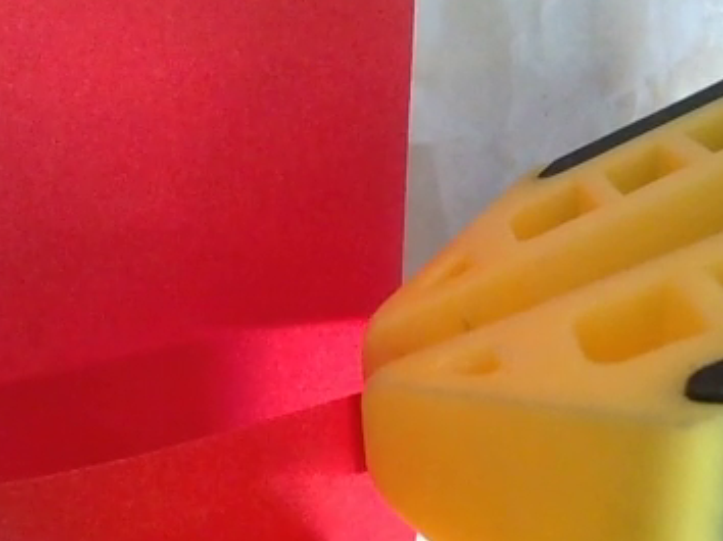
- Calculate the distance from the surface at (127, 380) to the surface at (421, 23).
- About 7.0 cm
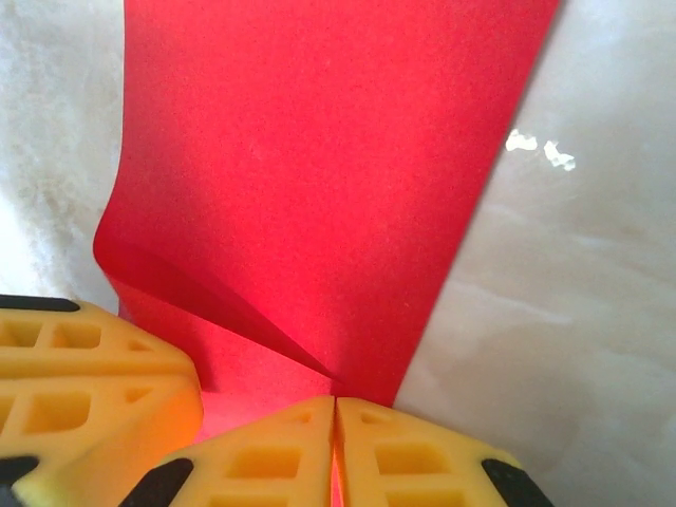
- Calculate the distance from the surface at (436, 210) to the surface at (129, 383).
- About 7.5 cm
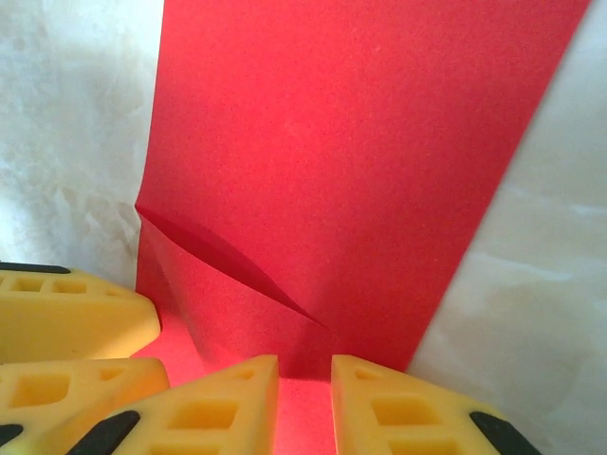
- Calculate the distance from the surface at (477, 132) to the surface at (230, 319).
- About 8.1 cm
